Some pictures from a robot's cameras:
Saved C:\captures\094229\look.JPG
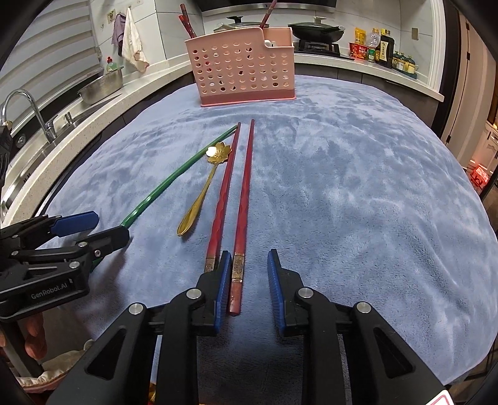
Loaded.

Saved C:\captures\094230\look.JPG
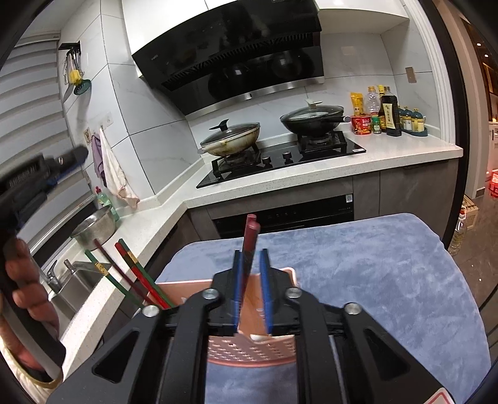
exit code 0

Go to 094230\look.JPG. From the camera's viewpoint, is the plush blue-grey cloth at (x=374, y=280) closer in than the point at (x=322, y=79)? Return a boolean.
true
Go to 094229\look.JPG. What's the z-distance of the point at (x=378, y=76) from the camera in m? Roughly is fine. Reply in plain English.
I'd estimate 0.58 m.
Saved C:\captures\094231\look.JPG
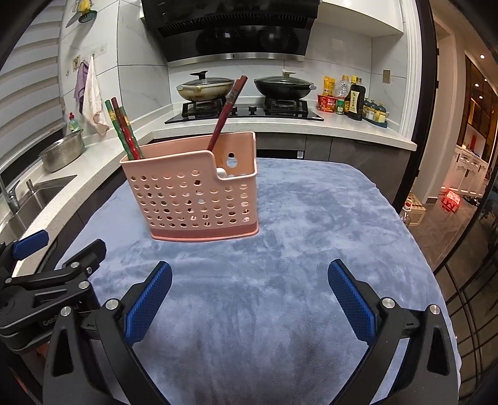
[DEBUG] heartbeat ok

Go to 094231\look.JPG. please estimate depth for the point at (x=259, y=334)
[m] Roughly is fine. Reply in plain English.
Looks like 0.18 m.
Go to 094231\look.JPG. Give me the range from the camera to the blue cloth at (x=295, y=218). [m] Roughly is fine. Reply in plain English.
Around 0.32 m.
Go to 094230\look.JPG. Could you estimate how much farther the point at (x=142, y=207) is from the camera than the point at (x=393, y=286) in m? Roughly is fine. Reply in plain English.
0.60 m, approximately.
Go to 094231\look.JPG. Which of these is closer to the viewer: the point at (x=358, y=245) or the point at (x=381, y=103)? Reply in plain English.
That's the point at (x=358, y=245).
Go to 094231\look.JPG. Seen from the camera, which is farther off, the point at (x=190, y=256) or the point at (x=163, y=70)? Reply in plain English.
The point at (x=163, y=70) lies farther out.
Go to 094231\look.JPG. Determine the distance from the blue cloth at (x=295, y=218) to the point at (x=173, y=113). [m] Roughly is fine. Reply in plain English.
The distance is about 1.11 m.
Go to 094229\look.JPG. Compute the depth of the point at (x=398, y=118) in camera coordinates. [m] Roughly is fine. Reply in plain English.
Somewhere near 0.24 m.
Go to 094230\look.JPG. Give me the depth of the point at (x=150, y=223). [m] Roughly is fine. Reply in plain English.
Maybe 0.68 m.
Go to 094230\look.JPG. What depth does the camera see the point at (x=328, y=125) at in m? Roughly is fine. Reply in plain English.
The camera is 0.75 m from the point at (x=328, y=125).
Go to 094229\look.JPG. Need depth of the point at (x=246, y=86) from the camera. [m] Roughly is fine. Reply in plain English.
Somewhere near 0.29 m.
